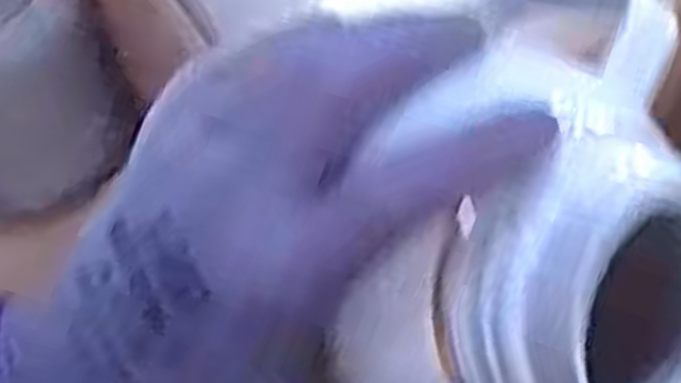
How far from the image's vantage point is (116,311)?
0.29m

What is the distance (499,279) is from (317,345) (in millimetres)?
51

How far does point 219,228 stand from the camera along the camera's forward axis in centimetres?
27.5

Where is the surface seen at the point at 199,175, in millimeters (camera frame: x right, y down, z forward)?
(-36, -4, 287)

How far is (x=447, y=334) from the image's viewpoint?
11.05 inches

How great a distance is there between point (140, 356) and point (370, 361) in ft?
0.19

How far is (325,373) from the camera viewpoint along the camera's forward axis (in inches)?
11.47

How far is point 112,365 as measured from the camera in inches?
11.25

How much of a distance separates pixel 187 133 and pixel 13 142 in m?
0.55

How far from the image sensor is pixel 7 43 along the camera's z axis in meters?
0.72

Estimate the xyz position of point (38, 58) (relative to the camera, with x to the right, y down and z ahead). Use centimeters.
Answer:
(-20.7, -9.1, 75.4)

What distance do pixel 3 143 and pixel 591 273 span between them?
2.087ft

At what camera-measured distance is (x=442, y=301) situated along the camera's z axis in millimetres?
280

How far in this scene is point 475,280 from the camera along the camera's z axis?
273 mm

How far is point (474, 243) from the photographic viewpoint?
0.900ft

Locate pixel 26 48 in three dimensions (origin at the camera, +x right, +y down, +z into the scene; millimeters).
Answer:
(-210, -95, 736)
